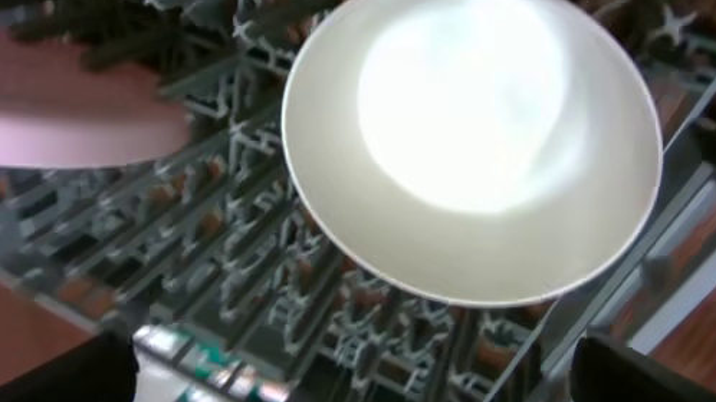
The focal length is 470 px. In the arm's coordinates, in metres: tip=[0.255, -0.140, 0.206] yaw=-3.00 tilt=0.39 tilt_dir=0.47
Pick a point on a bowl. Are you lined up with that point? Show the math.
Bowl: pixel (473, 135)
Where the gripper would land: (461, 133)
Gap right in the image ~ 0.005 m
Gap up in the image ~ -0.001 m
Image right, in the arm's axes = (cos(yaw), sin(yaw)) = (cos(-3.00), sin(-3.00)) = (-0.990, -0.141)
Image up, in the arm's axes = (-sin(yaw), cos(yaw)) = (0.141, -0.990)
Move = gap right * image right + gap up * image up = 0.005 * (-0.990, -0.141) + (-0.001) * (0.141, -0.990) = (-0.005, 0.000) m
New position = tip + move = (0.255, -0.140) + (-0.005, 0.000) = (0.250, -0.140) m
Length of the move = sqrt((-0.005)**2 + 0.000**2) = 0.005 m
Lined up (within 0.02 m)? 0.005 < 0.02, so yes
